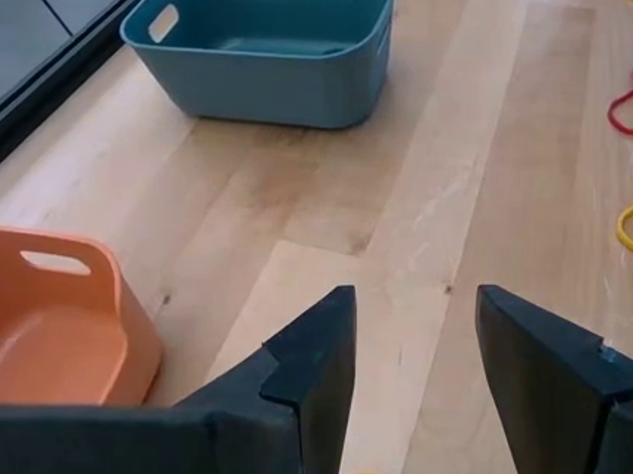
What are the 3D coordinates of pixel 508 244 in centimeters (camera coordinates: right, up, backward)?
(9.5, -0.4, -22.5)

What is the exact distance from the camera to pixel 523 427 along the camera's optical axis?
7.9 centimetres

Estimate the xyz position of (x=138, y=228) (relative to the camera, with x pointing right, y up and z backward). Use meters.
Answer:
(-0.097, 0.005, -0.277)

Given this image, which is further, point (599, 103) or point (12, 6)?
point (12, 6)

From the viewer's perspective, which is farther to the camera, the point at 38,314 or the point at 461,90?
the point at 461,90

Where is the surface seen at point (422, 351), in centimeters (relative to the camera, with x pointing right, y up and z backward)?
(4.6, -5.0, -20.3)

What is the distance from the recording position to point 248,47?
0.35m

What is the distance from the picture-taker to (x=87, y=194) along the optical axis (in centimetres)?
30.0

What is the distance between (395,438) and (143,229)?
176 mm

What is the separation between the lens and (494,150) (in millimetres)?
262

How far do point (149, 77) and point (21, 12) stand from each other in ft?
8.32

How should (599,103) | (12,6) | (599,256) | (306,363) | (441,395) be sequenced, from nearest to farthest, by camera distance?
1. (306,363)
2. (441,395)
3. (599,256)
4. (599,103)
5. (12,6)

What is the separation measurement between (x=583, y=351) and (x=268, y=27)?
0.33m

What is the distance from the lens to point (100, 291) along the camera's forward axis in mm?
221

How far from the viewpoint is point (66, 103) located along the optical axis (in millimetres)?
361

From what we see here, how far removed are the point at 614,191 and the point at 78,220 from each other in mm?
296

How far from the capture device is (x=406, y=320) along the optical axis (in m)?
0.21

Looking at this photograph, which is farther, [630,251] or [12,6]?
[12,6]

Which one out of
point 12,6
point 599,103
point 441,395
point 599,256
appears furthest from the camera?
point 12,6

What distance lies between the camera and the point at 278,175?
280 millimetres

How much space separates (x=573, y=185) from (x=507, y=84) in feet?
0.30

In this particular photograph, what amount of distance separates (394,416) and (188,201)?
0.17m

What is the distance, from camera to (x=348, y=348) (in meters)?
0.09
